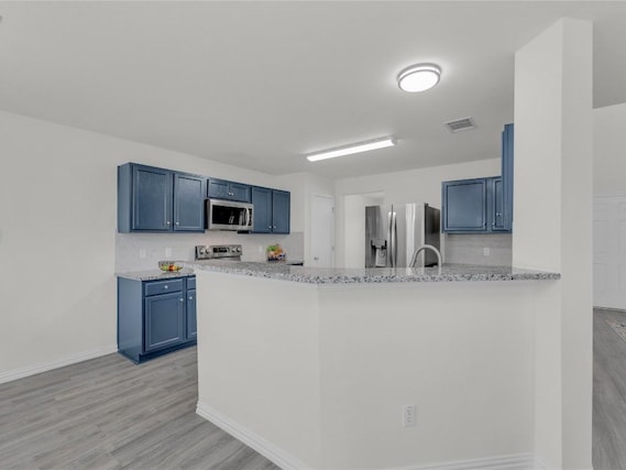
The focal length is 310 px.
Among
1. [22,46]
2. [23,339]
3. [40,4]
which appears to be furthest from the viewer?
[23,339]

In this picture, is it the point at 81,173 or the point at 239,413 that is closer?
the point at 239,413

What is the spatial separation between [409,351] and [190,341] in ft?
9.66

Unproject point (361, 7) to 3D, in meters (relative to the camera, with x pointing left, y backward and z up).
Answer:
(-0.24, -1.56, 1.15)

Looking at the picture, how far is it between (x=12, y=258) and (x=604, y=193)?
7957mm

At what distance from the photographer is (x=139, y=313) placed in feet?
10.6

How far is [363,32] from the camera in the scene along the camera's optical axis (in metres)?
1.74

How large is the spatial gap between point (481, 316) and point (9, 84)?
362cm

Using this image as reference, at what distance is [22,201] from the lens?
2.95 m

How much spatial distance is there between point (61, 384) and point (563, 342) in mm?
3776

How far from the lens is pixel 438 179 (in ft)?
16.3

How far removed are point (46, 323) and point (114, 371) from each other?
0.84 metres

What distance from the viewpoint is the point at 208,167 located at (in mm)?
4551

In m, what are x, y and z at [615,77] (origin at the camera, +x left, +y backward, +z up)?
(-2.16, -2.18, 1.12)

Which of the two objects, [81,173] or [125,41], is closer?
[125,41]

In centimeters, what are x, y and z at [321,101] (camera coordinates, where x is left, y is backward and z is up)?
(-8, -263, 113)

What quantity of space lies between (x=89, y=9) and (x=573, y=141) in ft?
8.42

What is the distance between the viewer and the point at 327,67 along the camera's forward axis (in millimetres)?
2102

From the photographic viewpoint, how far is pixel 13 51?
1.94 metres

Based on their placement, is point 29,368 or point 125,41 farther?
point 29,368

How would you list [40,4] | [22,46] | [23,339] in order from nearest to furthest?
[40,4] < [22,46] < [23,339]

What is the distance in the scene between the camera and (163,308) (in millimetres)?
3393

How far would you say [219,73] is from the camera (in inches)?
86.0
